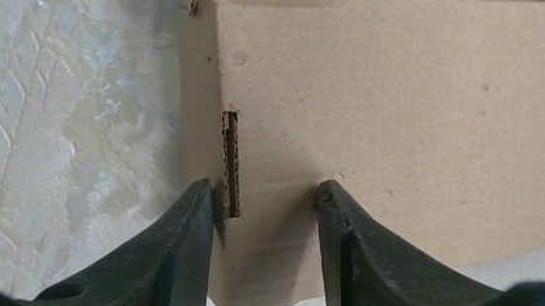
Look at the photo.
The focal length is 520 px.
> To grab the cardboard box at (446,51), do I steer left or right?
Right
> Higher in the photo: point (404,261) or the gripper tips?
The gripper tips
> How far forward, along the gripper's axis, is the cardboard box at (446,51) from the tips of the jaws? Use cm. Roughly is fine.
4 centimeters
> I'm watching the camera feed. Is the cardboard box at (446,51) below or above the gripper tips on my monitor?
Above
